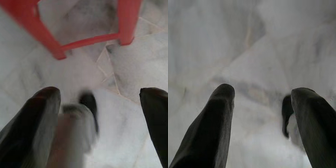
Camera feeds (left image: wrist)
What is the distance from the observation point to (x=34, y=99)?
0.078m

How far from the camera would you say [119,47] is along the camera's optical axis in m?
0.610

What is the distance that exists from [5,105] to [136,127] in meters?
0.575

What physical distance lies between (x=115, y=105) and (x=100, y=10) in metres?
0.401

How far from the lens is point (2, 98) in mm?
698

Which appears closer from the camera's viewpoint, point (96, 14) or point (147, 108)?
point (147, 108)

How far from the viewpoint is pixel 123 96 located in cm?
60.1

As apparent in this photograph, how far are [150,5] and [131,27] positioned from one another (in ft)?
0.788

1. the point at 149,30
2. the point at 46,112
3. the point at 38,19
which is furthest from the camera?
the point at 149,30

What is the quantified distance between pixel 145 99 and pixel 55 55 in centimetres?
52.1

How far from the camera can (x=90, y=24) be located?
63.3 centimetres

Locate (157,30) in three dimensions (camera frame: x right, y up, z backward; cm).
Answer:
(30.3, 22.2, -59.6)

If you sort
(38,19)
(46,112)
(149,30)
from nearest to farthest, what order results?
(46,112) < (38,19) < (149,30)

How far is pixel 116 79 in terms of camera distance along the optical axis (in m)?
0.603

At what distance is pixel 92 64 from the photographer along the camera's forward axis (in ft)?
2.065

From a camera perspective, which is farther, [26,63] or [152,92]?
[26,63]

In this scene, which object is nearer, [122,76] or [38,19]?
[38,19]

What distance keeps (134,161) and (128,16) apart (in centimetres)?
53.8

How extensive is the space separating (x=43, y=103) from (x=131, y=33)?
49.0 cm

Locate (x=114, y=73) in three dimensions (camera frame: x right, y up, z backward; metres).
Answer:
(0.124, 0.043, -0.605)

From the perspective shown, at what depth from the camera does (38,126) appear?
64 mm

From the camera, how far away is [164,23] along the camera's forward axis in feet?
1.944

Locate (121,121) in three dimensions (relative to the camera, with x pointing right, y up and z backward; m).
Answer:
(0.151, -0.150, -0.601)
